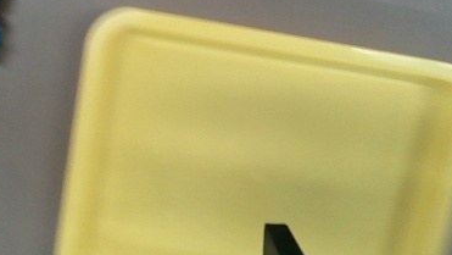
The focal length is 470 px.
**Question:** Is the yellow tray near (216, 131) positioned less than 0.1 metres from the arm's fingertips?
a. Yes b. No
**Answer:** b

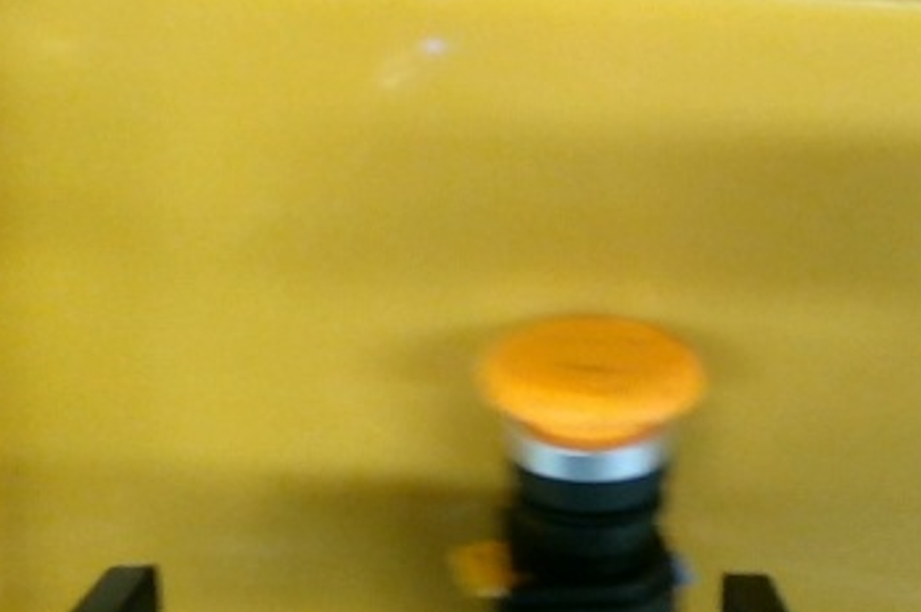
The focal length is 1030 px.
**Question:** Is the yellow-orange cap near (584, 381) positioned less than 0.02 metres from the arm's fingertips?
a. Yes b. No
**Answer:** b

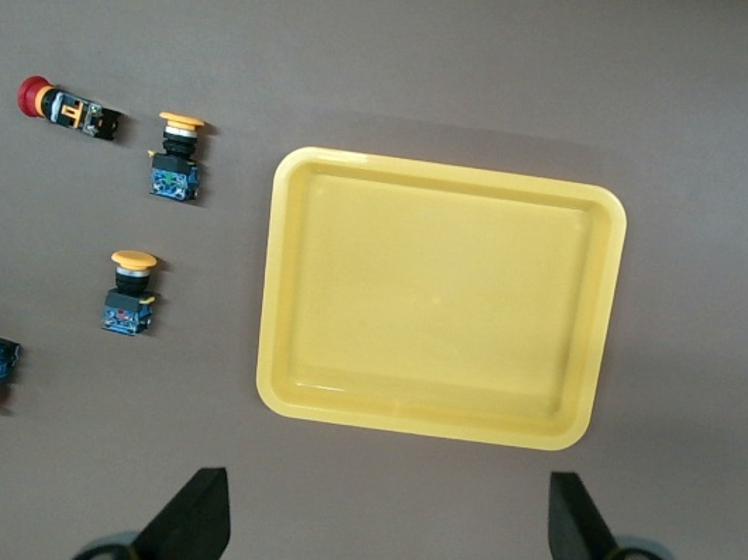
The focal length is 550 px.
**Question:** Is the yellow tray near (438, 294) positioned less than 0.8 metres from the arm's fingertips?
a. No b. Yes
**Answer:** b

